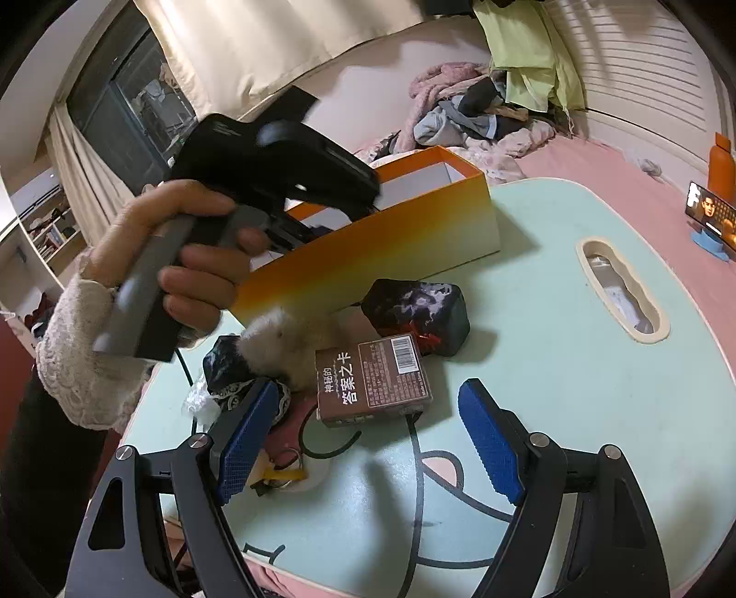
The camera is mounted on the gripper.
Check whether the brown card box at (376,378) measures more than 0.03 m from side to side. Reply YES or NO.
YES
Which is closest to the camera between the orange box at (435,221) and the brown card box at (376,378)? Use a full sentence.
Of the orange box at (435,221) and the brown card box at (376,378), the shallower in depth is the brown card box.
